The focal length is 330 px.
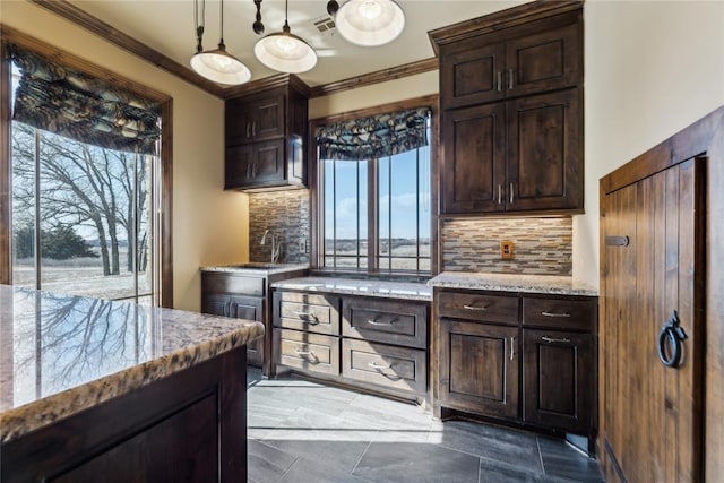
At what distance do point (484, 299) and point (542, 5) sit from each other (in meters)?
2.00

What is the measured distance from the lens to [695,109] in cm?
100

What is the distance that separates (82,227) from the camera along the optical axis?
247 cm

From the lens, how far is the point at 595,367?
1910 mm

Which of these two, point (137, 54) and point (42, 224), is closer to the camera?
point (42, 224)

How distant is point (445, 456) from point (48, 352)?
1.98m

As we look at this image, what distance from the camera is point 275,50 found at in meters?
1.82

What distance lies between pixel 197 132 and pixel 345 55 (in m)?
1.63

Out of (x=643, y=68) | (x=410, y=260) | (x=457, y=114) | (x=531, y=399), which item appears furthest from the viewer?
(x=410, y=260)

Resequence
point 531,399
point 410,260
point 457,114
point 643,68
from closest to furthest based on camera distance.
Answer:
point 643,68
point 531,399
point 457,114
point 410,260

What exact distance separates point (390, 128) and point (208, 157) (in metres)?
1.89

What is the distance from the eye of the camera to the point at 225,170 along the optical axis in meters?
3.59

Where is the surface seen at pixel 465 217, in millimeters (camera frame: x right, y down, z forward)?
(792, -182, 2531)

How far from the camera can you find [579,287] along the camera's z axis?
2010mm

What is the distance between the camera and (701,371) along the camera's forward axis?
3.09 feet

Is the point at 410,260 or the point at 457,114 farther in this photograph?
the point at 410,260

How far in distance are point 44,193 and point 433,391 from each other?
9.90ft

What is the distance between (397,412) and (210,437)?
1.98 meters

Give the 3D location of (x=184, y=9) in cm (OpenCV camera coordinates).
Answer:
(-124, -162, 232)

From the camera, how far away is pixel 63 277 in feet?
7.79

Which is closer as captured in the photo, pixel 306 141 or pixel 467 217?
pixel 467 217

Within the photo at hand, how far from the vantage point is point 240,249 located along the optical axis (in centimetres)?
384

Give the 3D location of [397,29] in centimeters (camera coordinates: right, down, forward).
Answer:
(17, -101, 157)
